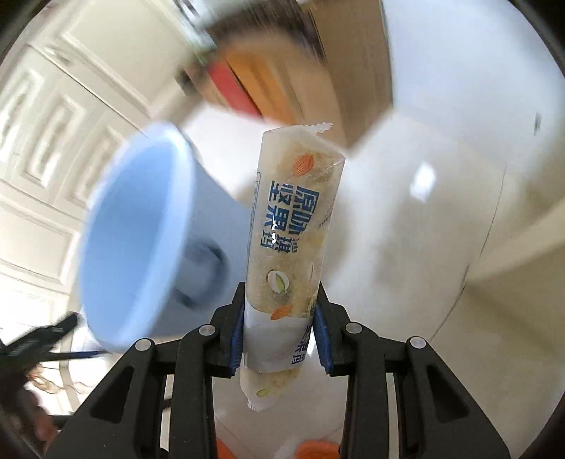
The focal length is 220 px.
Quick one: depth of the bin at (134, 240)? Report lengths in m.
0.303 m, roughly.
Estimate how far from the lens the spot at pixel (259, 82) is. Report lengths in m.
The spot at pixel (259, 82) sits about 0.321 m away.
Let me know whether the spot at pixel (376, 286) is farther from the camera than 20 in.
No.
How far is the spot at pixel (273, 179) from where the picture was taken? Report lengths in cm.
Roughly 7.5 cm.
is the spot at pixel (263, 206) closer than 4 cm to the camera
No.
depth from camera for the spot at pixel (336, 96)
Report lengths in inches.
Looks like 10.6 in.
